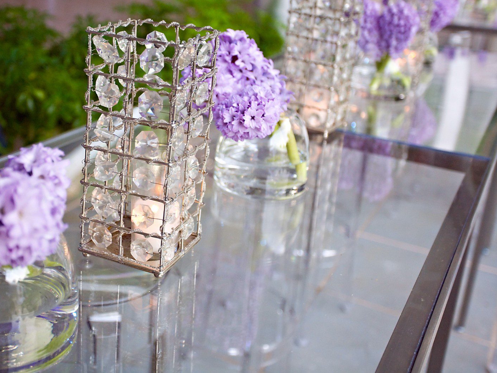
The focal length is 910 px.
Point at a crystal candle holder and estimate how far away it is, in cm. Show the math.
Location: (146, 140)
Edge pixels: (136, 266), (156, 21)
Apparent size = √((156 − 136)² + (266 − 21)²) = 246 px
True size ≈ 25.9 cm
Depth = focal length × true size ÷ apparent size = 910 × 25.9 ÷ 246 = 95.8 cm
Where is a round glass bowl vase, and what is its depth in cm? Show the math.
Location: (265, 163)
Edge pixels: (214, 175), (309, 154)
Apparent size = √((309 − 214)² + (175 − 154)²) = 97 px
True size ≈ 12.4 cm
Depth = focal length × true size ÷ apparent size = 910 × 12.4 ÷ 97 = 116.3 cm
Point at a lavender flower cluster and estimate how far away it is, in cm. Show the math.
Location: (247, 89)
Edge pixels: (236, 30), (253, 138)
Apparent size = √((253 − 236)² + (138 − 30)²) = 109 px
True size ≈ 12.8 cm
Depth = focal length × true size ÷ apparent size = 910 × 12.8 ÷ 109 = 106.9 cm
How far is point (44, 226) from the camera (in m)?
0.776
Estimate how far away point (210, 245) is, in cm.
105.5
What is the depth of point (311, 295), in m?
0.982
